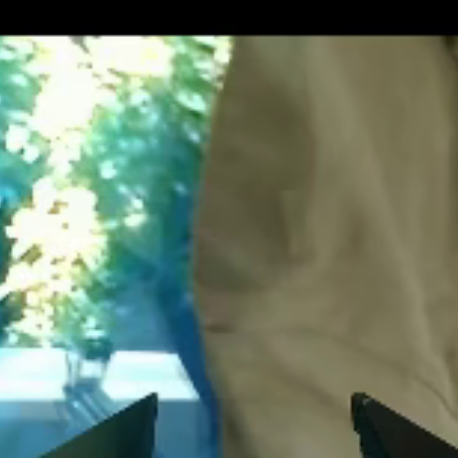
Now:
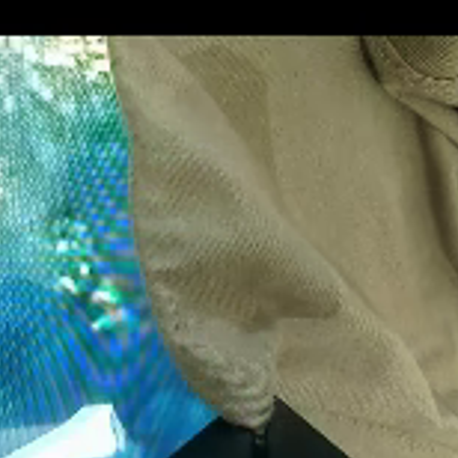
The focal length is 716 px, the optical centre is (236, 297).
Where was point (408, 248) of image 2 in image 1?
[446, 199]
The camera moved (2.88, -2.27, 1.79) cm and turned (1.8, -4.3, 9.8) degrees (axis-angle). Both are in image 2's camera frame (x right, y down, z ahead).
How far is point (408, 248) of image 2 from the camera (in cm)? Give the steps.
Same point in image 1: (446, 199)
Lens distortion: small
Without the rotation = (446, 199) rotated by (-1.8, 4.3, -9.8) degrees = (486, 180)
Shift in x = 486 - 408 = 78 px
Pixels from centre = 486 - 236 = 250 px
Depth = (focal length * move right - pixels from centre * move ahead) / shift = (716 * 2.88 - 250 * 1.79) / 78 = (2062.08 - 447.5) / 78 = 1614.58 / 78 = 20.7 cm
